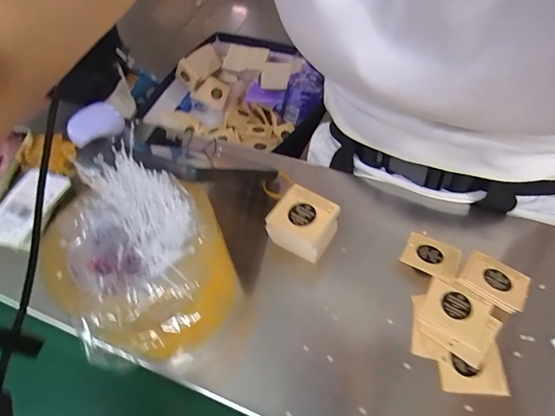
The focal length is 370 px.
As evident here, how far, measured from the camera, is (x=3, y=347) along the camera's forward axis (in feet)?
0.734

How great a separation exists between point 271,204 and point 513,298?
231mm

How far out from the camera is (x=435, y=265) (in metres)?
0.310

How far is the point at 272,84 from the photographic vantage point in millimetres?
698

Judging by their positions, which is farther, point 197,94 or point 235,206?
point 197,94

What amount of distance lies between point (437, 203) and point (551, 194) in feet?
0.330

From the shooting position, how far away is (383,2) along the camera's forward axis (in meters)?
0.181

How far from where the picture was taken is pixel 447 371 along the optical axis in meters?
0.271

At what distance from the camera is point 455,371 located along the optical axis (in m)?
0.271

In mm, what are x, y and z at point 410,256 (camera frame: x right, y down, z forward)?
(114, 42, 319)

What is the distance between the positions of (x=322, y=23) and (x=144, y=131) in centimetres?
57.7

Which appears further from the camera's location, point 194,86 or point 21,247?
point 194,86

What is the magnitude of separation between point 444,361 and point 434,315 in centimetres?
3.3

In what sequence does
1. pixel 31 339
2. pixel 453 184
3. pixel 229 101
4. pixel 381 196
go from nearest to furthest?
pixel 31 339 < pixel 453 184 < pixel 381 196 < pixel 229 101

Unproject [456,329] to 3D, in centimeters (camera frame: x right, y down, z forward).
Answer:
(13.3, 9.0, 27.7)

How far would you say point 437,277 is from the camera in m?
0.304

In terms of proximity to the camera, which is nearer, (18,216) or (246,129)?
(18,216)

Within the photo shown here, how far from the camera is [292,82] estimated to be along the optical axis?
24.57 inches

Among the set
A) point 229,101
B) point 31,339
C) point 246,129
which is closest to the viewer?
point 31,339

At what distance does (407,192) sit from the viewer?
37.7 cm

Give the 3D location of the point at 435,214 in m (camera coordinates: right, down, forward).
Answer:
(0.164, 0.007, 0.388)

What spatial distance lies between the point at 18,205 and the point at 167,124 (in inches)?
16.30
